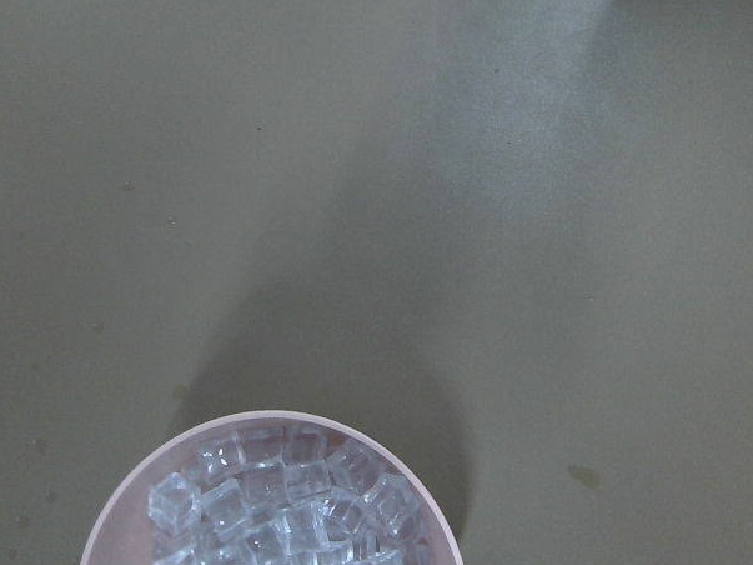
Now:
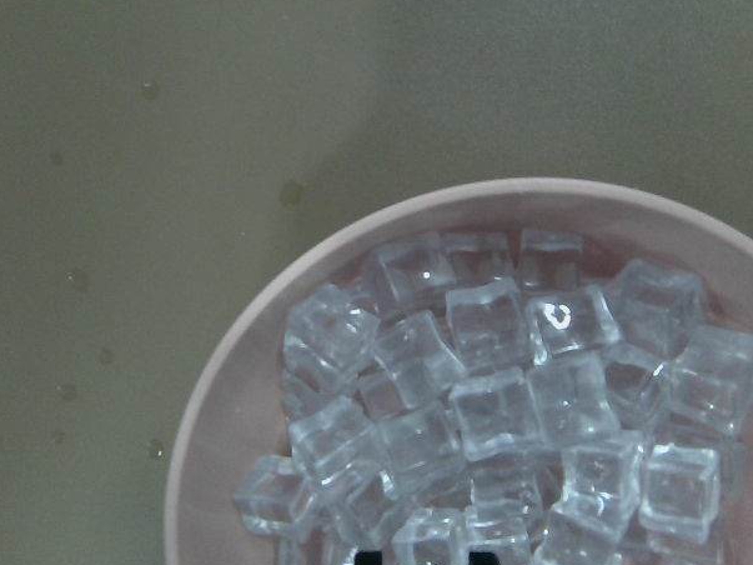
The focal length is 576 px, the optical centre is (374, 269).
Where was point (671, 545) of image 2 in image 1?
out of view
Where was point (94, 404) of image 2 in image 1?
[40, 530]
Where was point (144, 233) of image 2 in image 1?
[85, 417]
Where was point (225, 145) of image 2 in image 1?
[141, 364]
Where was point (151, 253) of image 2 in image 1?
[89, 430]
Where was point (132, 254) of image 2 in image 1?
[77, 430]
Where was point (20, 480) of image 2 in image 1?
out of view
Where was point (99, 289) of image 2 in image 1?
[53, 452]
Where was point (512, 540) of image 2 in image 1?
out of view
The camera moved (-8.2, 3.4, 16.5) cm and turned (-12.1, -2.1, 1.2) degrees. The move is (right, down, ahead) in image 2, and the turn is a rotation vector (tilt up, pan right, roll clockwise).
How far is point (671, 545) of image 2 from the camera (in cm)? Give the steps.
Same point in image 1: out of view, so can't triangulate
Depth by eye ≈ 19.0 cm
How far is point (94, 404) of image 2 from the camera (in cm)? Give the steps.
Same point in image 1: (40, 530)
Lens distortion: small
Corrected for the turn = (40, 530) rotated by (12.1, 2.1, -1.2) degrees = (93, 397)
Shift in y = 397 − 404 = -7 px, too small to triangulate
Depth by eye ≈ 25.0 cm
